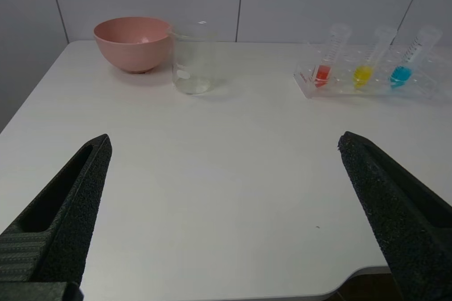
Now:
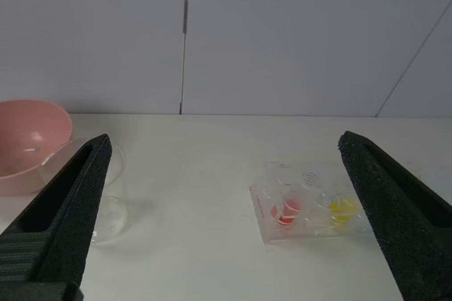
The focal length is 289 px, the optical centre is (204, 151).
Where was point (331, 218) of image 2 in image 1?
[356, 82]
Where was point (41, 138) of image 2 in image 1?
[144, 44]
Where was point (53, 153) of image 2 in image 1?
[167, 31]
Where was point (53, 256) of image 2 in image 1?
on the gripper
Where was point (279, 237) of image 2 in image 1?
[318, 96]
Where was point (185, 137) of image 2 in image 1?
[242, 50]
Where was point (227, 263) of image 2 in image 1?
[283, 107]
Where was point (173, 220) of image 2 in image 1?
[241, 88]
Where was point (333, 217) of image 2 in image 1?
[358, 81]
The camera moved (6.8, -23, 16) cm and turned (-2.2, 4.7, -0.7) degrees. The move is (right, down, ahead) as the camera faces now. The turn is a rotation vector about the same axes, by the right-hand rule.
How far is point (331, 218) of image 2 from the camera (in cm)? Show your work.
Same point in image 1: (356, 82)
Lens distortion: small
With the camera's turn undone = (356, 82) rotated by (2.2, -4.7, 0.7) degrees = (329, 75)
Disparity in y = 75 - 218 = -143 px
Pixels from centre = 75 - 151 = -76 px
Depth = (focal length · move down - pixels from centre · move ahead) / disparity = (289 · (-23) - (-76) · 16) / (-143) = (-6647 - (-1216)) / (-143) = -5431 / (-143) = 38.0 cm
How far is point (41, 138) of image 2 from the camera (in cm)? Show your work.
Same point in image 1: (144, 44)
Lens distortion: small
With the camera's turn undone = (144, 44) rotated by (2.2, -4.7, 0.7) degrees = (119, 28)
Disparity in y = 28 - 138 = -110 px
Pixels from centre = 28 - 151 = -123 px
Depth = (focal length · move down - pixels from centre · move ahead) / disparity = (289 · (-23) - (-123) · 16) / (-110) = (-6647 - (-1968)) / (-110) = -4679 / (-110) = 42.5 cm
